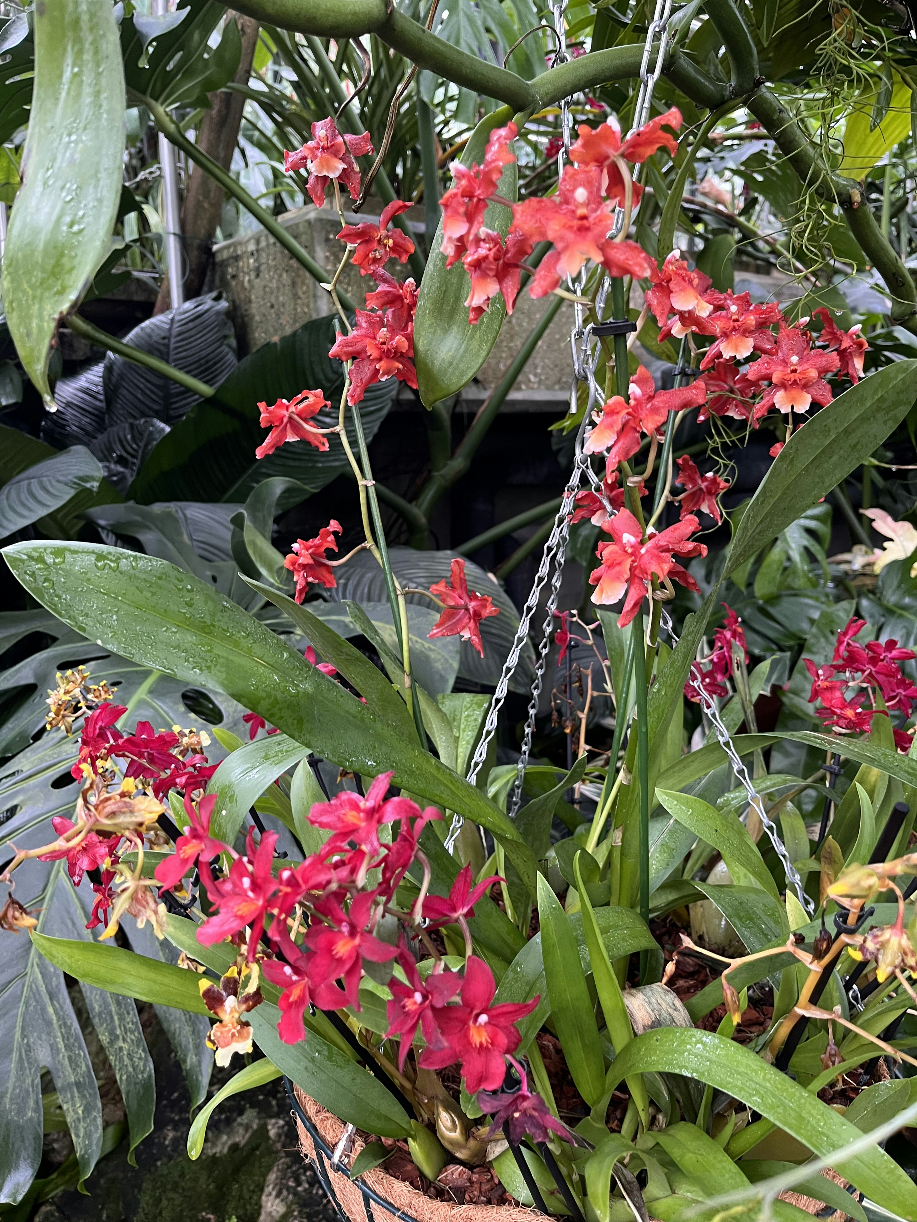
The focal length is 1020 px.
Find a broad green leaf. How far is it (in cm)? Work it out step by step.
Pixel: (449, 295)
Edges: (432, 405), (503, 107)
Span in pixels = sqrt((503 - 432)^2 + (405 - 107)^2) = 306 px
Actual span: about 21.0 cm
Depth = focal length * actual span / span in pixels = 1020 * 21.0 / 306 = 70.0 cm
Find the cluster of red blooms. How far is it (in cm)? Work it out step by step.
Pixel: (347, 934)
Edges: (182, 835), (516, 1033)
Span in pixels = sqrt((516 - 182)^2 + (1033 - 835)^2) = 388 px
Actual span: about 21.0 cm
Depth = focal length * actual span / span in pixels = 1020 * 21.0 / 388 = 55.2 cm
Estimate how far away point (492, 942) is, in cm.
73.4
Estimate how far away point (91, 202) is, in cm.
49.3
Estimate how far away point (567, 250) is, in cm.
53.8
